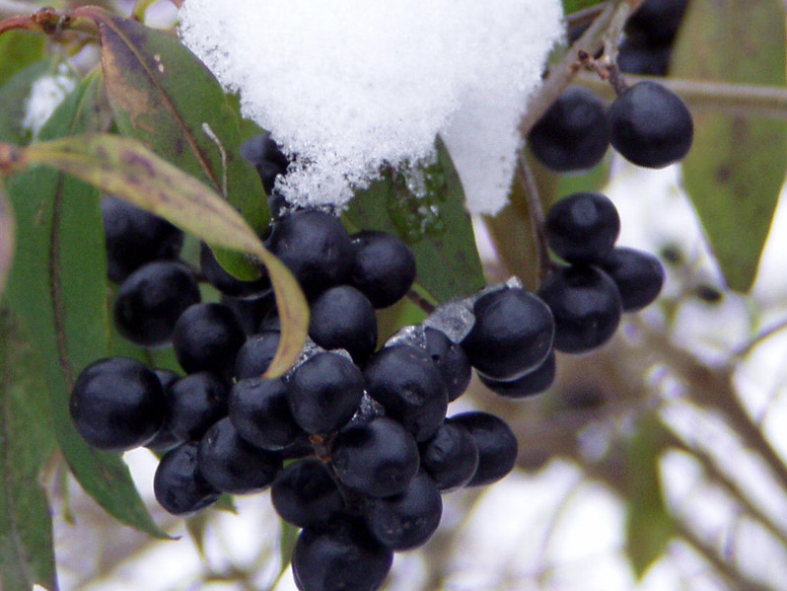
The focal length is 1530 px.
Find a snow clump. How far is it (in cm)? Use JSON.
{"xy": [381, 31], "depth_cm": 12.1}
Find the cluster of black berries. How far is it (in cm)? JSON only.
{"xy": [326, 405], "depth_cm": 10.5}
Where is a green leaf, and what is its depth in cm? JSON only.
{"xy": [70, 300], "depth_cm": 12.8}
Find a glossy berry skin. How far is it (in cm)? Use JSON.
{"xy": [340, 563], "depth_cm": 11.1}
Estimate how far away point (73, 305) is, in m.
0.128
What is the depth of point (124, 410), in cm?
11.6
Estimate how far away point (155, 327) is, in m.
0.125
